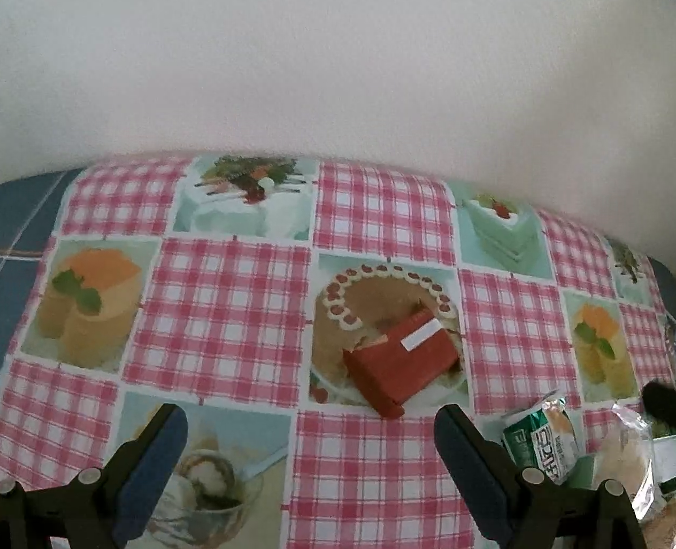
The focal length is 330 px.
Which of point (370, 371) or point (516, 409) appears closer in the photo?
point (370, 371)

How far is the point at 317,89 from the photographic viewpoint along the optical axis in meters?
0.277

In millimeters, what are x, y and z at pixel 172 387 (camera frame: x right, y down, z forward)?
(-107, 71, 185)

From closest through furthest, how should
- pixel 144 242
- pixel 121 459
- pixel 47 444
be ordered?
pixel 121 459 → pixel 47 444 → pixel 144 242

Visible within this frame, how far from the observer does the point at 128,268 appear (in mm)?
228

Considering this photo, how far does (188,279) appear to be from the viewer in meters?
0.231

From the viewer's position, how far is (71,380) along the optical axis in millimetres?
170

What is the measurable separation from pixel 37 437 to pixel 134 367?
0.103 m

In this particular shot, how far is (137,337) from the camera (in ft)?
0.657

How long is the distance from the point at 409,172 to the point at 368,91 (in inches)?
3.96

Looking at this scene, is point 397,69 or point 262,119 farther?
point 262,119

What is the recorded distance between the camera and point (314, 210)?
0.887ft

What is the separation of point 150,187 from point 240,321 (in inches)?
6.21

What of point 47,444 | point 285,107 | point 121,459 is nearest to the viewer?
point 121,459

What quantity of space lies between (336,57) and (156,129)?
0.665 ft

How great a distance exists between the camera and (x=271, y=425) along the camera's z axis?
0.182m

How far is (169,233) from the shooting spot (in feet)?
0.810

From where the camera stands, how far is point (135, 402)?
17.3 centimetres

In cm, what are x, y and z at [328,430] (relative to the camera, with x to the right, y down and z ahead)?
(-0.5, 9.5, 18.6)

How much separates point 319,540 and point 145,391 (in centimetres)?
14.6

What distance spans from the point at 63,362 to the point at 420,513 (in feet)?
0.899

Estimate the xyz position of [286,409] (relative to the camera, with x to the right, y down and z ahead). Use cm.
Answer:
(-3.1, 8.3, 19.0)

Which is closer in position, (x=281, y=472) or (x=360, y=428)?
(x=281, y=472)
